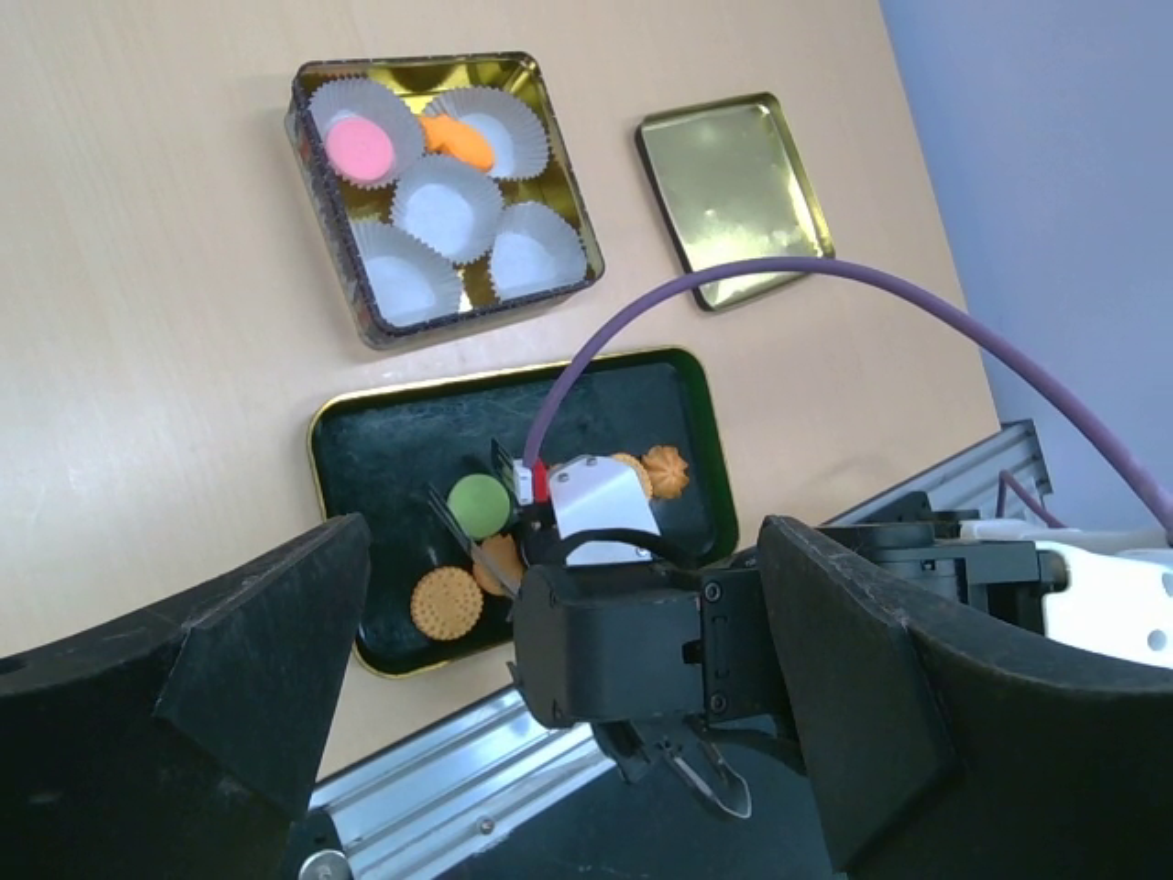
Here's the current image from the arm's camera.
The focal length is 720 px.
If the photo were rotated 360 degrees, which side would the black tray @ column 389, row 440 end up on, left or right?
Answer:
left
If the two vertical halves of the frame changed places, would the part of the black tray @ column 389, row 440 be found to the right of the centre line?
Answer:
yes
